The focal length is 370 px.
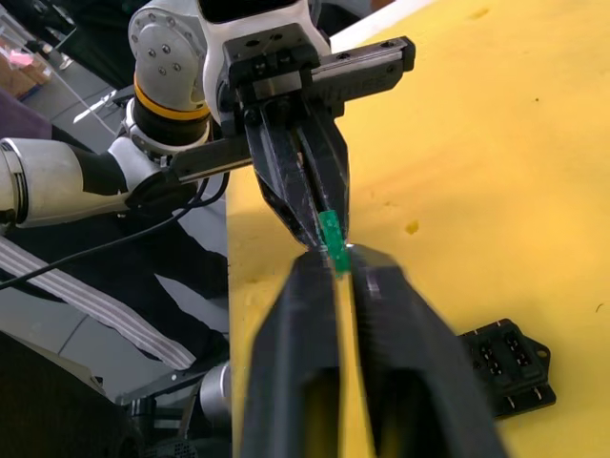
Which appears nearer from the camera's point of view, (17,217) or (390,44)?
(390,44)

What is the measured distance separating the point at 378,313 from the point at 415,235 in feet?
0.817

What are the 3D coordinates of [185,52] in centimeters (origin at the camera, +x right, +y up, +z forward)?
(-7.4, 11.0, 23.3)

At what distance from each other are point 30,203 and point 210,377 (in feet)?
0.970

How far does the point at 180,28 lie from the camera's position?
0.224 meters

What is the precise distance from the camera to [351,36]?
1.833ft

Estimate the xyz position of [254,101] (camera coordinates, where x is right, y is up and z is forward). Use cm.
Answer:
(-1.9, 5.0, 14.8)

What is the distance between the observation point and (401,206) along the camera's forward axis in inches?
12.88

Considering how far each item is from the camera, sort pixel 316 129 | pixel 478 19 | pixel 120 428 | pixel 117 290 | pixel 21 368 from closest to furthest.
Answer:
pixel 316 129 < pixel 21 368 < pixel 120 428 < pixel 478 19 < pixel 117 290

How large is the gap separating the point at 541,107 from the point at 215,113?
0.953ft

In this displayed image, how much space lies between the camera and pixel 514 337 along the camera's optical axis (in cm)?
20.9

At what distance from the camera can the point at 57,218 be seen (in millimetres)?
302

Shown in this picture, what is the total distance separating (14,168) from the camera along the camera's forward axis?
0.883ft

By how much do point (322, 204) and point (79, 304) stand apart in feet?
3.227

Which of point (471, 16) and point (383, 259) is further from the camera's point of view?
point (471, 16)

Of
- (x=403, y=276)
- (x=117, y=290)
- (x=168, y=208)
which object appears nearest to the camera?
(x=403, y=276)

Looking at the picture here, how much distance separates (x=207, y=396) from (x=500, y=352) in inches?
14.03

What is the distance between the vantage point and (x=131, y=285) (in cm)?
93.9

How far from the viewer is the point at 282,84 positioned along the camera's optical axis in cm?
14.6

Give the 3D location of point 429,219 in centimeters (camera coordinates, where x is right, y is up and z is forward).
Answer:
(10.4, 0.6, 30.6)

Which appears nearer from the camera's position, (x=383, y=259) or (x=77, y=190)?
(x=383, y=259)

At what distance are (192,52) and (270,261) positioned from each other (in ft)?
0.644

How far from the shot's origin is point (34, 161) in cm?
28.0
